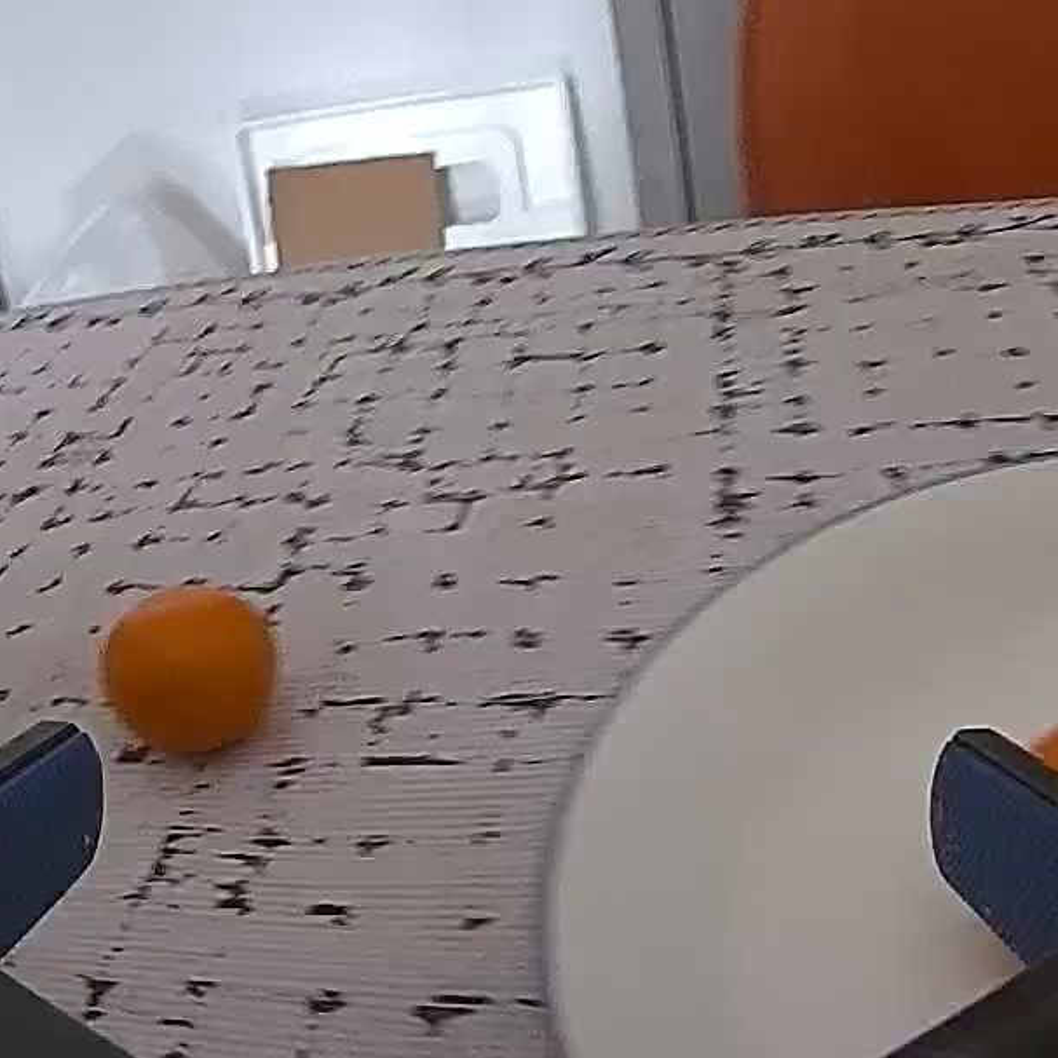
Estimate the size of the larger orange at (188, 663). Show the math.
Real size ~ 3.7 cm
Edges: (188, 586), (188, 759)
Apparent size = 759 - 586 = 173 px
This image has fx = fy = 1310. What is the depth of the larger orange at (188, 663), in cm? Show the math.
Distance = focal length * real size / apparent size = 1310 * 3.7 / 173 = 28.0 cm
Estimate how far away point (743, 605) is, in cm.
22.5
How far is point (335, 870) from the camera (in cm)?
23.3
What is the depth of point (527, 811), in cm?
23.9
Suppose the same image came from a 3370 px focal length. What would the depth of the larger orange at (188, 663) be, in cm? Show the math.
Distance = focal length * real size / apparent size = 3370 * 3.7 / 173 = 72.1 cm
